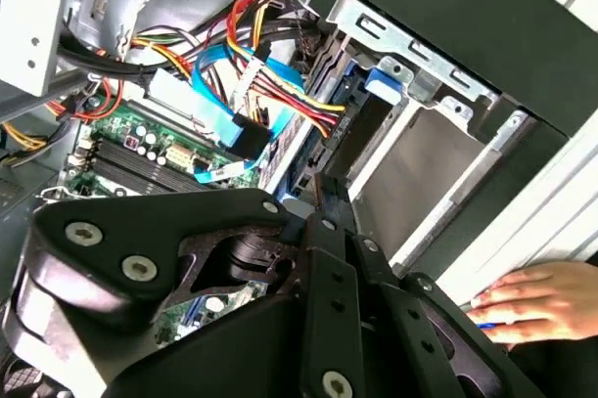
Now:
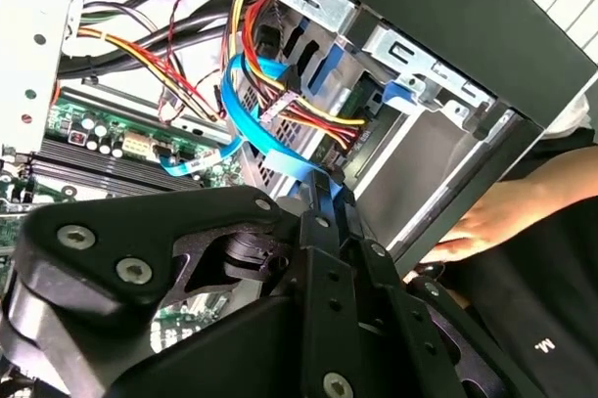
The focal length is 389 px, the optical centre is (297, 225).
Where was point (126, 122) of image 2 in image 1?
[175, 135]
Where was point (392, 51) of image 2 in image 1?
[360, 24]
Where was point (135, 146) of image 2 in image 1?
[177, 156]
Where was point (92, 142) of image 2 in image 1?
[142, 147]
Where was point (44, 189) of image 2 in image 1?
[101, 188]
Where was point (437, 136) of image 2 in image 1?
[459, 159]
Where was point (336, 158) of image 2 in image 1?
[321, 152]
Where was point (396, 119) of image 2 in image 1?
[388, 114]
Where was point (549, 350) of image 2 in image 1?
out of view
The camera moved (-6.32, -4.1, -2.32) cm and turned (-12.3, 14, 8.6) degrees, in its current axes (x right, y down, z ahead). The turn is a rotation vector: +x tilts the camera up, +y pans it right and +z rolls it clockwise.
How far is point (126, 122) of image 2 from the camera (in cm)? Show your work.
In image 1: (175, 135)
Lens distortion: small
Corrected for the turn = (175, 135) rotated by (12.3, -14, -8.6) degrees = (22, 55)
Parallax in x = 22 - 126 = -104 px
Pixels from centre = 22 - 297 = -275 px
Depth = (focal length * move right - pixels from centre * move ahead) / parallax = (389 * (-6.32) - (-275) * (-2.32)) / (-104) = (-2458.48 - 638) / (-104) = -3096.48 / (-104) = 29.8 cm
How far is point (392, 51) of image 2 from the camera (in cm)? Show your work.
In image 1: (360, 24)
Lens distortion: small
Corrected for the turn = (360, 24) rotated by (12.3, -14, -8.6) degrees = (224, -98)
Parallax in x = 224 - 392 = -168 px
Pixels from centre = 224 - 297 = -73 px
Depth = (focal length * move right - pixels from centre * move ahead) / parallax = (389 * (-6.32) - (-73) * (-2.32)) / (-168) = (-2458.48 - 169.36) / (-168) = -2627.84 / (-168) = 15.6 cm
